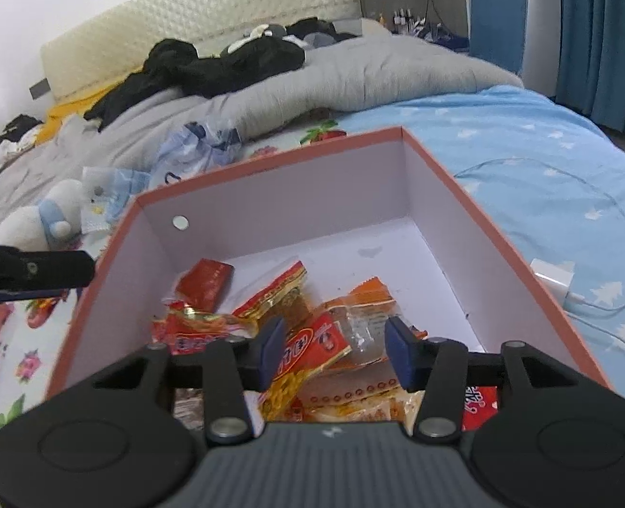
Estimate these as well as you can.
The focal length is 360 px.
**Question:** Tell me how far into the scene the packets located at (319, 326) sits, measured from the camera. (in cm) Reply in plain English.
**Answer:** 26.0 cm from the camera.

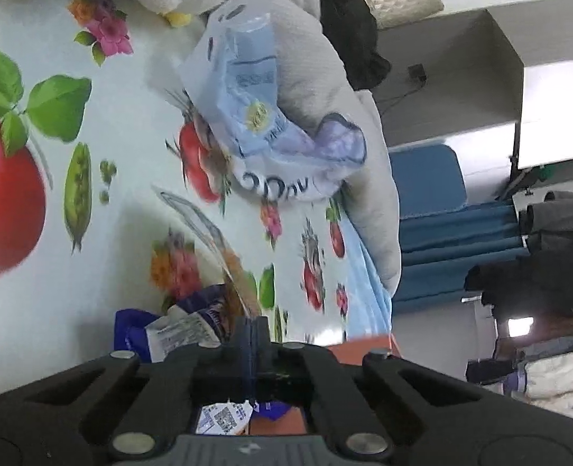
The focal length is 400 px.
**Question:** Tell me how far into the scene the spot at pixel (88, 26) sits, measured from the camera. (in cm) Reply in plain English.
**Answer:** 19.6 cm from the camera.

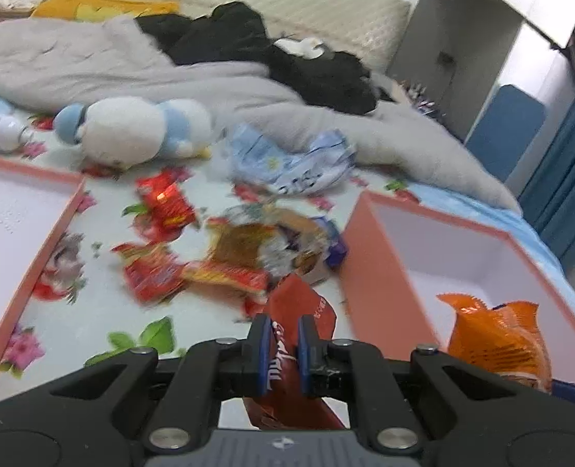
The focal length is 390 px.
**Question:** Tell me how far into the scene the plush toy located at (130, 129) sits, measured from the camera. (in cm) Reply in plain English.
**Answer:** 50.7 cm from the camera.

